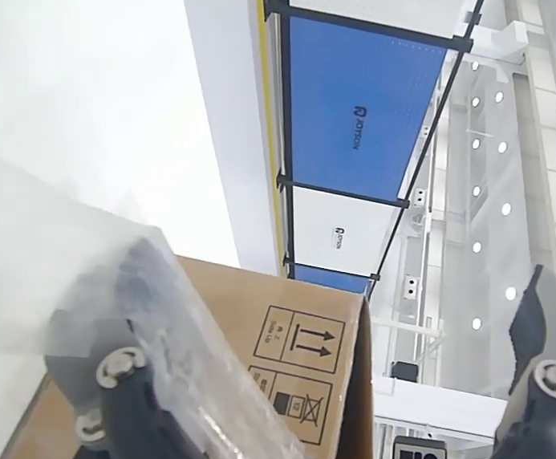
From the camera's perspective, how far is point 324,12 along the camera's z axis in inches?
85.29

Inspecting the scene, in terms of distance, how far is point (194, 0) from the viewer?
4.955ft

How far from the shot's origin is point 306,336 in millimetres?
228

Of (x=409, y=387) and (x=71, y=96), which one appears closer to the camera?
(x=71, y=96)

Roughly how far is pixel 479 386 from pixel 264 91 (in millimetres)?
8693

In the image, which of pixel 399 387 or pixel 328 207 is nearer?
pixel 328 207

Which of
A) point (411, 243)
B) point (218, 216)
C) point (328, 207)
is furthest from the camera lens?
point (411, 243)

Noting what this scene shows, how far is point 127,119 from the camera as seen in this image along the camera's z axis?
250 mm

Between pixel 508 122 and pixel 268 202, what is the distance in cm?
877.4

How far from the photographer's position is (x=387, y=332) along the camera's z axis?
8.530 metres

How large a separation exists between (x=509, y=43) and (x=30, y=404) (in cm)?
1059.7

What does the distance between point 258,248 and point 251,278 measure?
3.147 m

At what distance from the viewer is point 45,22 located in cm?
18.1

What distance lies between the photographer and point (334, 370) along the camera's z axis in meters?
0.215

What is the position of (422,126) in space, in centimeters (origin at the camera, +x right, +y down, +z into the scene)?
(98.2, -71.4, 253.7)

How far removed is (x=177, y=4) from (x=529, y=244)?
33.417ft

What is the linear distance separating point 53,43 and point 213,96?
1.773m

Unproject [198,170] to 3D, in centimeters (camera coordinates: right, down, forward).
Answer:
(-6.9, -5.2, 35.9)

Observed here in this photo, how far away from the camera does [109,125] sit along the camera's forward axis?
23.5cm

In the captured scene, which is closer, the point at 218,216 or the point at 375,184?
the point at 218,216

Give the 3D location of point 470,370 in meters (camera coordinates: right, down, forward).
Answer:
(4.579, 3.387, 8.400)

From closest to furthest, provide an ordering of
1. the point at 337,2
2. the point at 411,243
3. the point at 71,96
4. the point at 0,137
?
the point at 0,137
the point at 71,96
the point at 337,2
the point at 411,243

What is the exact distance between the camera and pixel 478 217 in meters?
9.559
